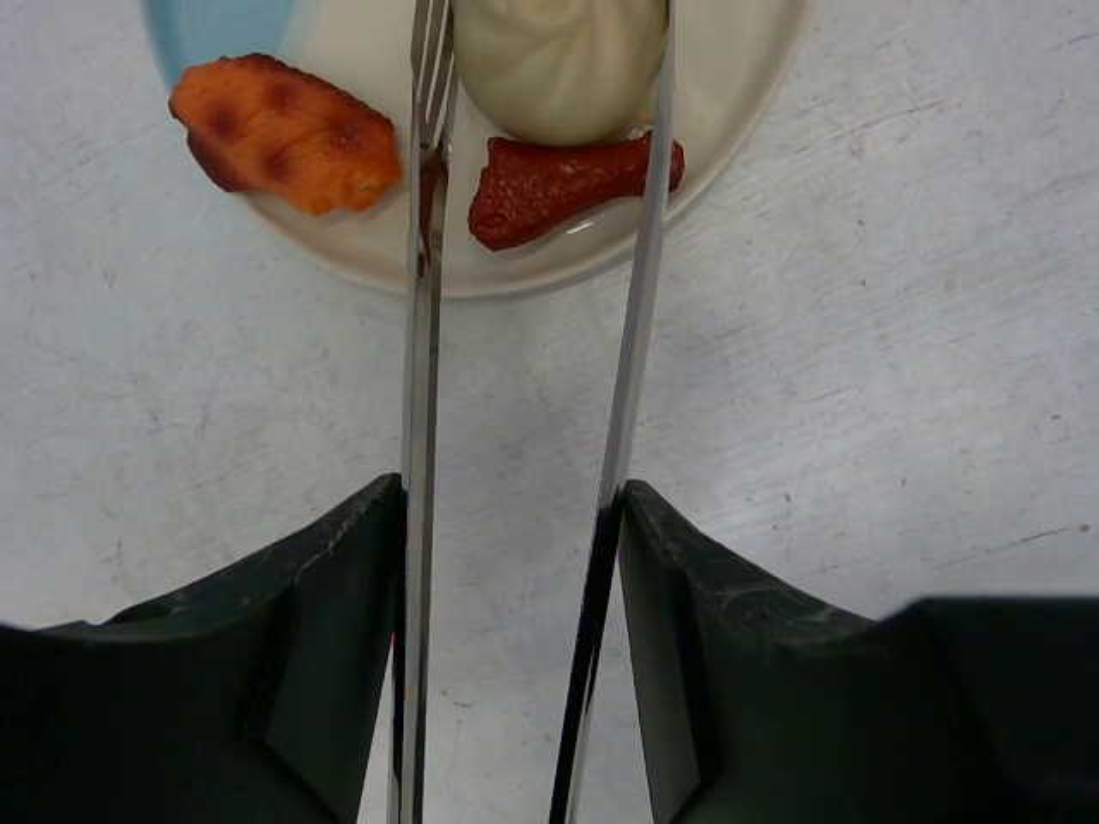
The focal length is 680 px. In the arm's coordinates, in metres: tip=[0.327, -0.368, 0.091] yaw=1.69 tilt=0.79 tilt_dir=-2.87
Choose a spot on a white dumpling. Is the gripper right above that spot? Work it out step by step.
White dumpling: pixel (558, 60)
Spot straight below the gripper: (557, 443)
Offset right in the image ≈ 0.006 m
Offset up in the image ≈ 0.104 m
Image right, in the arm's axes = (cos(yaw), sin(yaw)) = (cos(1.69), sin(1.69)) = (-0.119, 0.993)
Image up, in the arm's axes = (-sin(yaw), cos(yaw)) = (-0.993, -0.119)
Move = offset right × image right + offset up × image up = 0.006 × (-0.119, 0.993) + 0.104 × (-0.993, -0.119) = (-0.104, -0.006) m
New position = tip + move = (0.327, -0.368) + (-0.104, -0.006) = (0.223, -0.374) m
Distance to move = √((-0.104)² + (-0.006)²) = 0.104 m
Lined up (within 0.02 m)? 0.104 ≥ 0.02, so no
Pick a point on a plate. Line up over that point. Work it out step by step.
Plate: pixel (730, 86)
Spot straight below the gripper: (557, 443)
Offset right in the image ≈ 0.052 m
Offset up in the image ≈ 0.108 m
Image right, in the arm's axes = (cos(yaw), sin(yaw)) = (cos(1.69), sin(1.69)) = (-0.119, 0.993)
Image up, in the arm's axes = (-sin(yaw), cos(yaw)) = (-0.993, -0.119)
Move = offset right × image right + offset up × image up = 0.052 × (-0.119, 0.993) + 0.108 × (-0.993, -0.119) = (-0.113, 0.039) m
New position = tip + move = (0.327, -0.368) + (-0.113, 0.039) = (0.214, -0.329) m
Distance to move = √((-0.113)² + 0.039²) = 0.120 m
Lined up before the move (within 0.02 m)? 0.120 ≥ 0.02, so no
